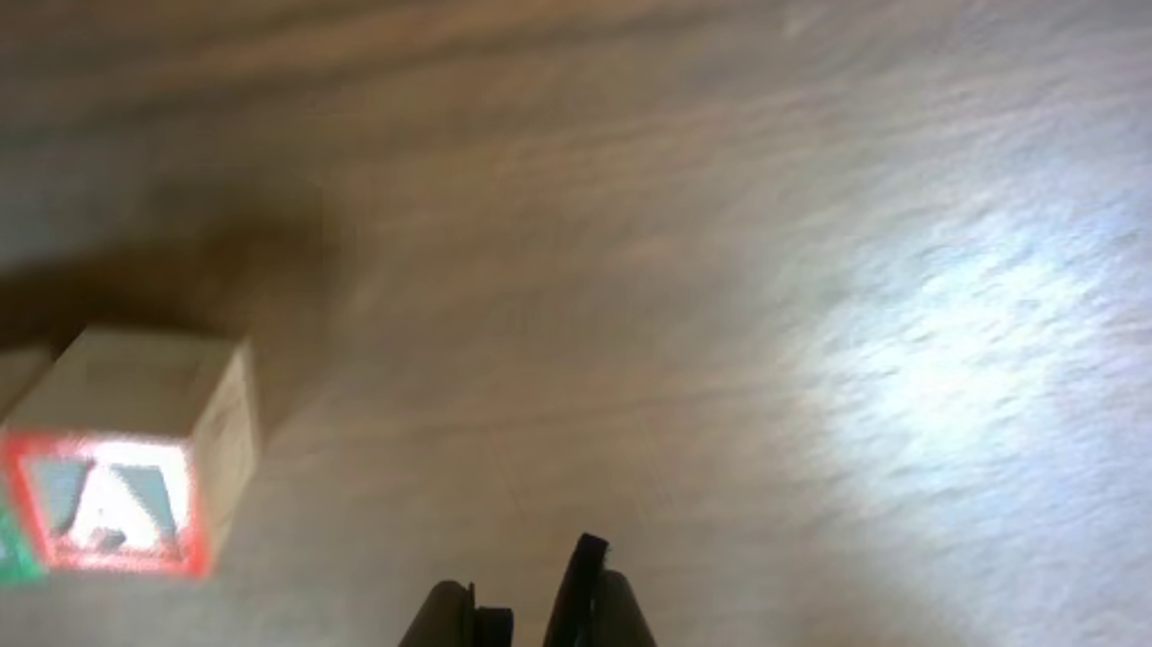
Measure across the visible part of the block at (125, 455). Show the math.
Real size: about 4.2 cm
Edges: (119, 569), (133, 333)
Apparent size = sqrt((133 - 119)^2 + (569 - 333)^2) = 236 px
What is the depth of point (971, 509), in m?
0.156
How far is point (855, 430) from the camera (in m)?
0.145
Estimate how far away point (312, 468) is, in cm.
15.6
